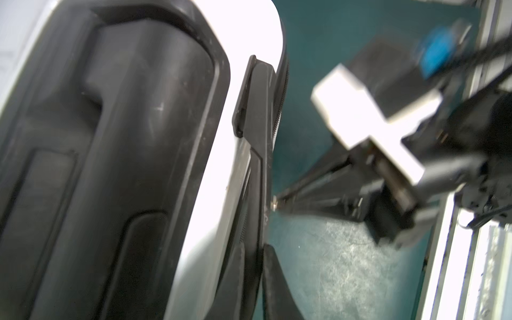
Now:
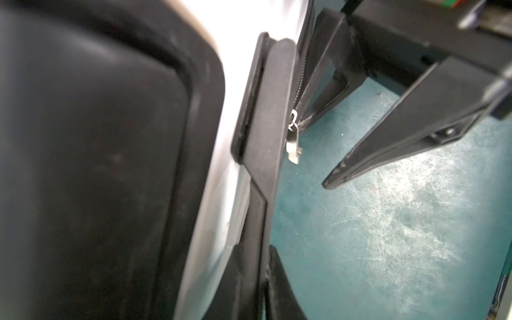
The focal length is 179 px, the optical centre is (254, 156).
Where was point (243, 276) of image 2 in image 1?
on the gripper
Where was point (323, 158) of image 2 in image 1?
[285, 261]
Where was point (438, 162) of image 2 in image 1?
[362, 282]
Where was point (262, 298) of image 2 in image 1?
on the gripper
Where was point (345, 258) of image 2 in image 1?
out of view
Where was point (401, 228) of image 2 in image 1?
out of view
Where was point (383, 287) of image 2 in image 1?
out of view
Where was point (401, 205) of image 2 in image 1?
[337, 312]
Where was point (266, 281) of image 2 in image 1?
on the gripper
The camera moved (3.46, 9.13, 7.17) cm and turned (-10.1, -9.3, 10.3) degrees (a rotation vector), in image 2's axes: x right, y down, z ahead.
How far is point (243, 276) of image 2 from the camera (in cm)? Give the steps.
Same point in image 1: it moves with the camera, so can't triangulate
Estimated depth ~ 6.2 cm
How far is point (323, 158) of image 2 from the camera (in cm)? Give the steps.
Same point in image 1: (285, 261)
Lens distortion: small, but non-square pixels can throw off triangulation
Estimated depth ~ 23.1 cm
